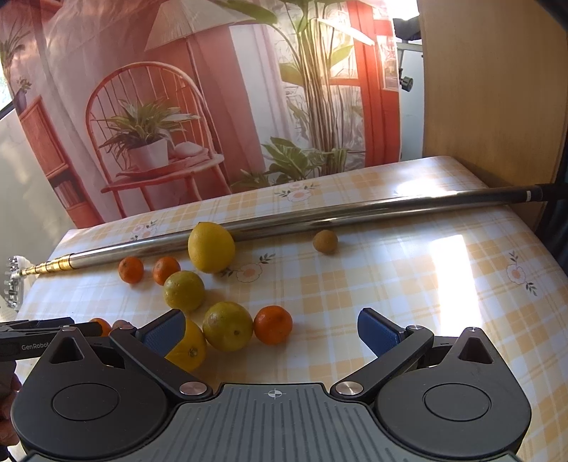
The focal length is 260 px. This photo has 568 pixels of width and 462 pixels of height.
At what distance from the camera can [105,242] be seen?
441mm

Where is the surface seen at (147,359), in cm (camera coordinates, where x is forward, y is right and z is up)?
(6.8, -3.7, -3.3)

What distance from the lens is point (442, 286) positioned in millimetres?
235

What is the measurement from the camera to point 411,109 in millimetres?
681

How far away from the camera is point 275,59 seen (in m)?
0.508

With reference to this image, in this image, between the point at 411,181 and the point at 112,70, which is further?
the point at 112,70

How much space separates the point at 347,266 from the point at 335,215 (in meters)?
0.069

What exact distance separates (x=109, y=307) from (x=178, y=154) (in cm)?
52.1

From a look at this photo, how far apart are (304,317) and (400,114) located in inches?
23.23

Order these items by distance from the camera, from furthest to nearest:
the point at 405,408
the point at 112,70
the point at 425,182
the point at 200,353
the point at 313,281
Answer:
the point at 112,70, the point at 425,182, the point at 313,281, the point at 200,353, the point at 405,408

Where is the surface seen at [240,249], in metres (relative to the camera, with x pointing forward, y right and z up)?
(0.342, -0.043, -0.001)

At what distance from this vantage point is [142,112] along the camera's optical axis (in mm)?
596

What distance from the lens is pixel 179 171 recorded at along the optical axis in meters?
0.731

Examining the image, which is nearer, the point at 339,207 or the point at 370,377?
the point at 370,377

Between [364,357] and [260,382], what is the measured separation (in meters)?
0.093

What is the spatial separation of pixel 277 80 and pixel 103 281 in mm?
565

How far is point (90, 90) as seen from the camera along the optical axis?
52.4 cm

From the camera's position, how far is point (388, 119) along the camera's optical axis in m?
0.576

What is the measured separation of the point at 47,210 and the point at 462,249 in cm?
148.3

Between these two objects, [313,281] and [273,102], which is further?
[273,102]

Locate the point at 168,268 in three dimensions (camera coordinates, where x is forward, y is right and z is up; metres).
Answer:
(0.308, -0.129, -0.024)

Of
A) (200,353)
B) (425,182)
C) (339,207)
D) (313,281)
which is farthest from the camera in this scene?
(425,182)

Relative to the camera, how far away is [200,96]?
22.76 inches
